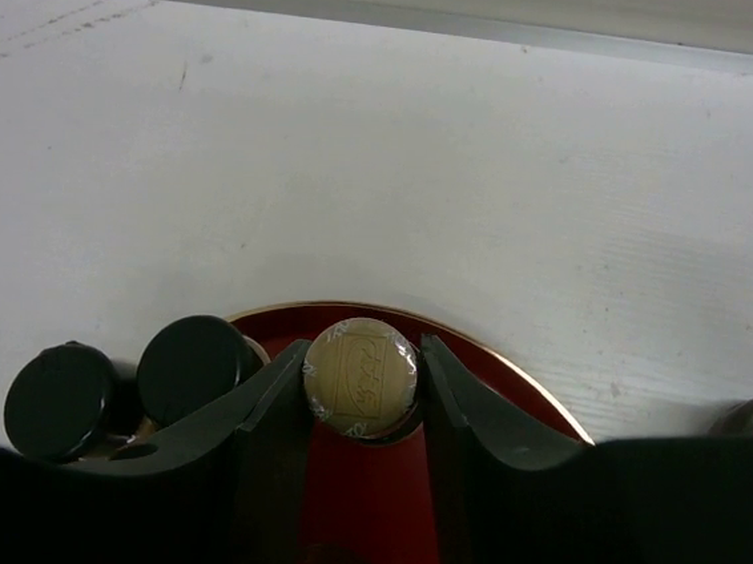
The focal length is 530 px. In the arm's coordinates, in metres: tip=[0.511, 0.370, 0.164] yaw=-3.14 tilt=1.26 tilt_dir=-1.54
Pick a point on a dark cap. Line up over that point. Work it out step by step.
Dark cap: at (200, 357)
Spot straight below the gripper: (366, 350)
Error right in the image ≈ -0.060 m
Error up in the image ≈ 0.005 m
Image right, in the arm's axes = (cos(yaw), sin(yaw)) = (cos(-3.14), sin(-3.14)) = (-1.000, -0.002)
Image up, in the arm's axes = (-sin(yaw), cos(yaw)) = (0.002, -1.000)
Move = error right * image right + error up * image up = -0.060 * (-1.000, -0.002) + 0.005 * (0.002, -1.000) = (0.060, -0.005) m
New position = tip + move = (0.511, 0.370) + (0.060, -0.005) = (0.571, 0.365) m
Length of the move = sqrt(0.060^2 + (-0.005)^2) = 0.060 m
Lined up to begin with (within 0.02 m)? 0.060 >= 0.02, so no
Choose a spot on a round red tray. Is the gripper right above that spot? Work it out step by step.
Round red tray: at (369, 523)
Spot straight below the gripper: (366, 350)
Error right in the image ≈ -0.016 m
Error up in the image ≈ -0.052 m
Image right, in the arm's axes = (cos(yaw), sin(yaw)) = (cos(-3.14), sin(-3.14)) = (-1.000, -0.002)
Image up, in the arm's axes = (-sin(yaw), cos(yaw)) = (0.002, -1.000)
Move = error right * image right + error up * image up = -0.016 * (-1.000, -0.002) + (-0.052) * (0.002, -1.000) = (0.016, 0.052) m
New position = tip + move = (0.511, 0.370) + (0.016, 0.052) = (0.527, 0.422) m
Length of the move = sqrt(0.016^2 + 0.052^2) = 0.054 m
Lined up (within 0.02 m)? 0.054 >= 0.02, so no
